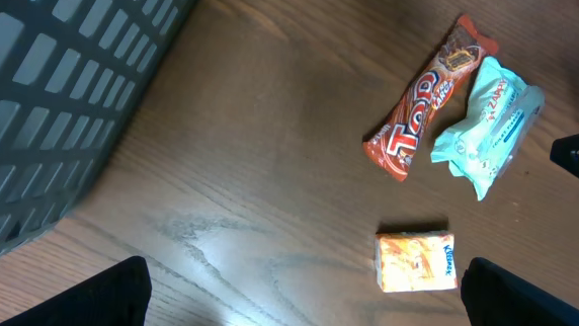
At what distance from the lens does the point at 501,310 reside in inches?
2.97

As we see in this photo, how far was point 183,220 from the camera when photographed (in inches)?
12.94

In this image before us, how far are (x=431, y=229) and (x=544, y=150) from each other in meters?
0.151

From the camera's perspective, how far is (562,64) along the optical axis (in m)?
0.337

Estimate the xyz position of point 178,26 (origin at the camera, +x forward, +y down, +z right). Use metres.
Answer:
(0.314, -0.129, -0.104)

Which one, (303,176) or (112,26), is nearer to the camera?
(112,26)

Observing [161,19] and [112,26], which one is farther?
[161,19]

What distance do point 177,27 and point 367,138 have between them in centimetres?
21.2

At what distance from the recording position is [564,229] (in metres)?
0.337

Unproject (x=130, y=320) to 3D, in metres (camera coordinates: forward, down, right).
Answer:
(0.092, 0.043, -0.044)

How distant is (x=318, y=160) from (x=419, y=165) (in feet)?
0.346

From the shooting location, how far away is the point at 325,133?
0.332m

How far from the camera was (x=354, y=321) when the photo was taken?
33.2cm

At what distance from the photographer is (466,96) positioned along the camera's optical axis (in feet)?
1.097

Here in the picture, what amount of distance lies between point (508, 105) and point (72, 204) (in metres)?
0.405

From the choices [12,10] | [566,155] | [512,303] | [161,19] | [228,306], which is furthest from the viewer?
[228,306]

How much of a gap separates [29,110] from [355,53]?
270 mm

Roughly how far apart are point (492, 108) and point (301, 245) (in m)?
0.222

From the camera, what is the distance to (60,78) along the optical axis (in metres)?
0.189

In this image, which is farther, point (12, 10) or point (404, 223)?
point (404, 223)

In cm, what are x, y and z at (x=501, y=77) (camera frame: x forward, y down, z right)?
(29.3, -7.9, 19.7)

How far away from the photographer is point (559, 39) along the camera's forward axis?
33.7 cm

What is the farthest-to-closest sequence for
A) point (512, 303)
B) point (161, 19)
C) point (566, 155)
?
point (161, 19) > point (566, 155) > point (512, 303)
